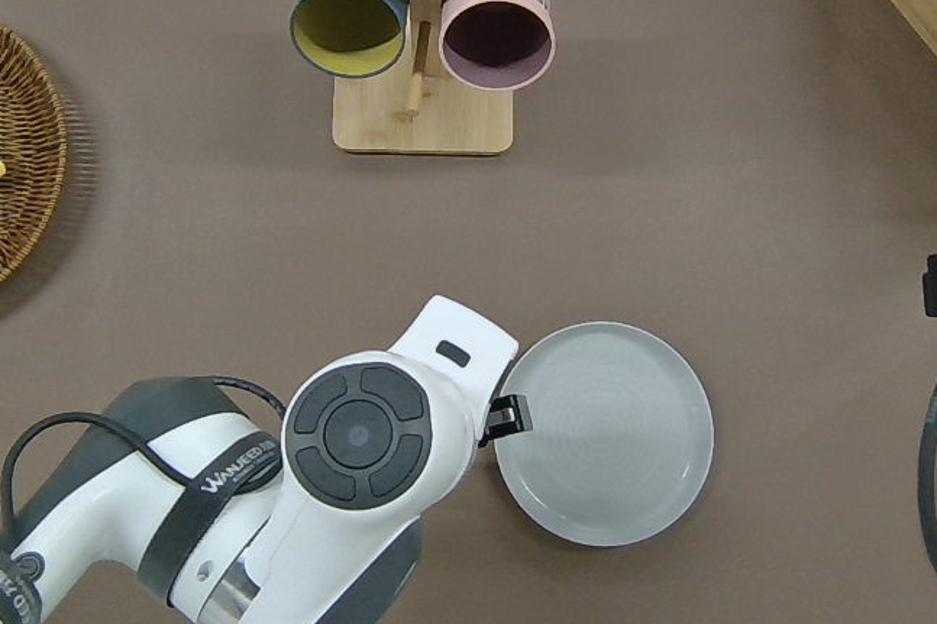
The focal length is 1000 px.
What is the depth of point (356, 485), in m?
0.455
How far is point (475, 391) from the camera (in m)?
0.605
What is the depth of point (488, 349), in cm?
61.6
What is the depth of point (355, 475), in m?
0.456
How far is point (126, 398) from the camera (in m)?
0.517
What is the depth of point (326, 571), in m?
0.474
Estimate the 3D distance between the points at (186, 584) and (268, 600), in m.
0.045
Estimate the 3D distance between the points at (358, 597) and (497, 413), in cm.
23.4
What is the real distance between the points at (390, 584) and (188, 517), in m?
0.104
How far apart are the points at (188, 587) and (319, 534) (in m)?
0.080
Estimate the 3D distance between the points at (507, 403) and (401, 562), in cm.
21.7
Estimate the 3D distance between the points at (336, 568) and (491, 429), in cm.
29.0
